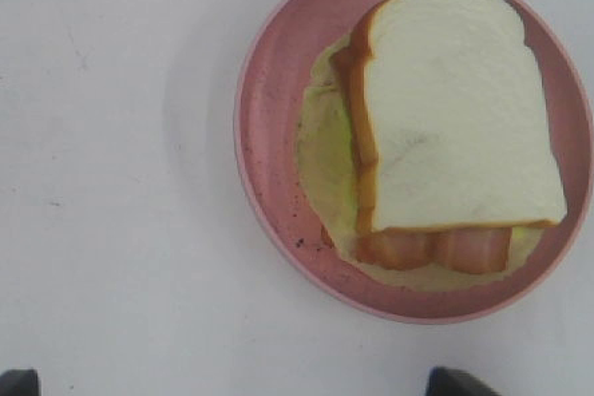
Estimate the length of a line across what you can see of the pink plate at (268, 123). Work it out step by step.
Actual size: about 20.2 cm
Edges: (238, 139), (593, 139)
Size in the image = 593 - 238 = 355 px
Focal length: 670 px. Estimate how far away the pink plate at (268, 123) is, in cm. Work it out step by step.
Distance from the camera = focal length * actual size / size in the image = 670 * 20.2 / 355 = 38.1 cm
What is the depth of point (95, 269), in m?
0.360
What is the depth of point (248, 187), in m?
0.348
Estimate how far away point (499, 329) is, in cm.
39.1
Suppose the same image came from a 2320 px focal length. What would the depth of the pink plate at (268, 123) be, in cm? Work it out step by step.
Distance from the camera = focal length * actual size / size in the image = 2320 * 20.2 / 355 = 132.0 cm
